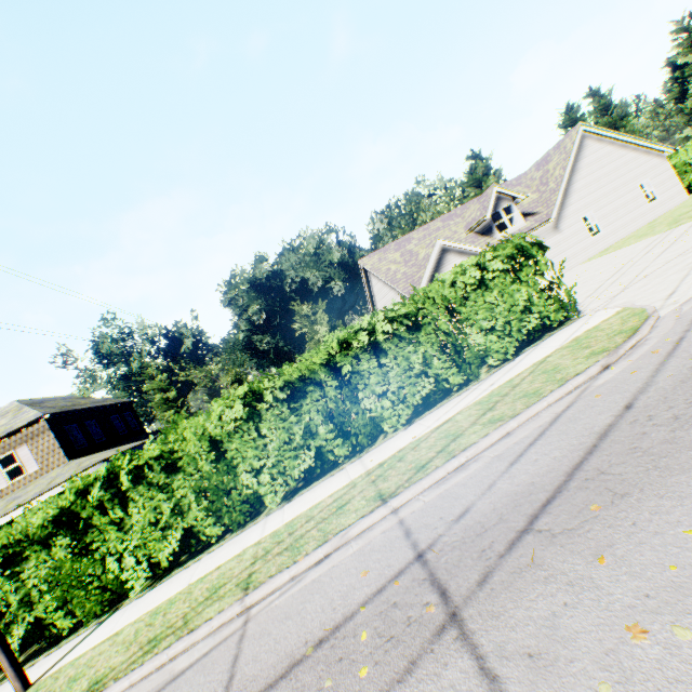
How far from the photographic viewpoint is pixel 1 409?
70.5 feet

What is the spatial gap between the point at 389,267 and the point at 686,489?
830 inches

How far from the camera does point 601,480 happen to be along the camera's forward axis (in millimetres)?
3936

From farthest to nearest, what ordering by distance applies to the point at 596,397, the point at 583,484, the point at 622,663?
the point at 596,397 → the point at 583,484 → the point at 622,663

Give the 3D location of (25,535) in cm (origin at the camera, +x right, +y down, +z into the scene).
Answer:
(-751, 445, 811)

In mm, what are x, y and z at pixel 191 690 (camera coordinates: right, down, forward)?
(-1934, 4323, 4344)

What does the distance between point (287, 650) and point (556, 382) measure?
6.28 meters

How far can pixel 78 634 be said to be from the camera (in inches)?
314

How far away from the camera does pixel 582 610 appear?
2.76 meters

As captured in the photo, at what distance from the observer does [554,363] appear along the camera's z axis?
7832mm

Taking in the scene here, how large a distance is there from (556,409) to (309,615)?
5057 mm

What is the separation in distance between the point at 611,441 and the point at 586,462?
47 centimetres

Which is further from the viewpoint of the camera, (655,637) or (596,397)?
(596,397)

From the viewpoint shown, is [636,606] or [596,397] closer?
[636,606]

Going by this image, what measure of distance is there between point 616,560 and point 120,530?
33.7 ft

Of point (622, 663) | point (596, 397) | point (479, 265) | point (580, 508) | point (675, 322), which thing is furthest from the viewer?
point (479, 265)

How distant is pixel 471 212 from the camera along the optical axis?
2330cm

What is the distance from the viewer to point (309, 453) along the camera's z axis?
8859 mm

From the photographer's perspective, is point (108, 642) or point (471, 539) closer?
point (471, 539)

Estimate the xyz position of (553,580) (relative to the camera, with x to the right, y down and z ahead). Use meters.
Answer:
(1.87, 2.12, 3.13)

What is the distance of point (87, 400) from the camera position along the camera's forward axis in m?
25.9

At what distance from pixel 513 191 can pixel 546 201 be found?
2984 mm

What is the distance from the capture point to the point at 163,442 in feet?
28.9
